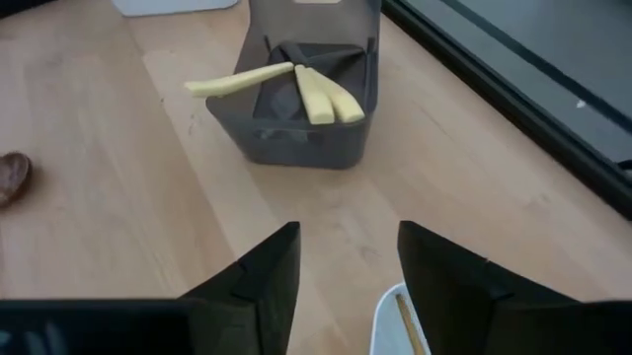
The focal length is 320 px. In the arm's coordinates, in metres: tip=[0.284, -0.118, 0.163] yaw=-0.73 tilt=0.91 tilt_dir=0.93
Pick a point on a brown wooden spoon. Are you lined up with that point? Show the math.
Brown wooden spoon: pixel (16, 167)
Spot straight below the gripper: (354, 312)
Gap right in the image ≈ -0.328 m
Gap up in the image ≈ 0.131 m
Image right, in the arm's axes = (cos(yaw), sin(yaw)) = (cos(-0.73), sin(-0.73)) = (0.745, -0.667)
Image up, in the arm's axes = (-sin(yaw), cos(yaw)) = (0.667, 0.745)
Move = gap right × image right + gap up × image up = -0.328 × (0.745, -0.667) + 0.131 × (0.667, 0.745) = (-0.157, 0.316) m
Target = tip + move = (0.284, -0.118) + (-0.157, 0.316) = (0.127, 0.198) m
Length of the move = √((-0.157)² + 0.316²) = 0.353 m
Lined up (within 0.02 m)? 0.353 ≥ 0.02, so no
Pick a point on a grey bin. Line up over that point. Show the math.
Grey bin: pixel (332, 30)
Spot straight below the gripper: (354, 312)
Gap right in the image ≈ -0.010 m
Gap up in the image ≈ 0.313 m
Image right, in the arm's axes = (cos(yaw), sin(yaw)) = (cos(-0.73), sin(-0.73)) = (0.745, -0.667)
Image up, in the arm's axes = (-sin(yaw), cos(yaw)) = (0.667, 0.745)
Move = gap right × image right + gap up × image up = -0.010 × (0.745, -0.667) + 0.313 × (0.667, 0.745) = (0.201, 0.240) m
Target = tip + move = (0.284, -0.118) + (0.201, 0.240) = (0.485, 0.122) m
Length of the move = √(0.201² + 0.240²) = 0.313 m
Lined up before moving (within 0.02 m)? 0.313 ≥ 0.02, so no
